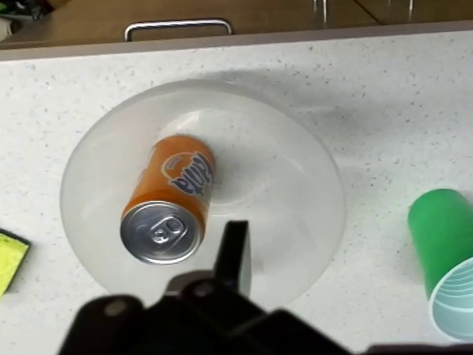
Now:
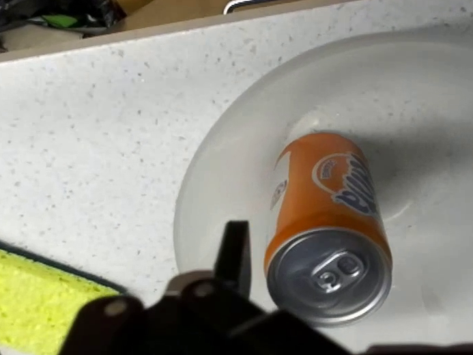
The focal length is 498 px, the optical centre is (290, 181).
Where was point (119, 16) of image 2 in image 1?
[46, 11]
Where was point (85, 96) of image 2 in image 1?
[4, 95]
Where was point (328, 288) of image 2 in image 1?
[161, 240]
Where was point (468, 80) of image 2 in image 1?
[285, 108]
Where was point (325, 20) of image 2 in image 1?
[184, 58]
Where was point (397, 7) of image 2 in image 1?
[234, 55]
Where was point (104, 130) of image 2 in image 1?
[18, 120]
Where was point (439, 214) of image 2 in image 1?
[269, 199]
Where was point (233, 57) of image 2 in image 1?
[117, 77]
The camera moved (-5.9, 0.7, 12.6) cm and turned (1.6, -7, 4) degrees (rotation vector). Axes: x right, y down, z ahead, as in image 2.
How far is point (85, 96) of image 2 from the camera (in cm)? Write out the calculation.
In image 1: (4, 95)
Lens distortion: small
Without the rotation = (4, 95) rotated by (-1.6, 7, -4) degrees = (76, 131)
Disparity in y = 131 - 96 = 35 px
Pixels from centre = 131 - 181 = -50 px
Depth = (focal length * move down - pixels from centre * move ahead) / disparity = (498 * 0.7 - (-50) * 12.6) / 35 = (348.6 - (-630)) / 35 = 978.6 / 35 = 28.0 cm
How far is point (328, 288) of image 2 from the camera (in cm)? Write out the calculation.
In image 1: (161, 240)
Lens distortion: small
Without the rotation = (161, 240) rotated by (-1.6, 7, -4) degrees = (229, 259)
Disparity in x = 229 - 328 = -99 px
Pixels from centre = 229 - 290 = -61 px
Depth = (focal length * move right - pixels from centre * move ahead) / disparity = (498 * (-5.9) - (-61) * 12.6) / (-99) = (-2938.2 - (-768.6)) / (-99) = -2169.6 / (-99) = 21.9 cm
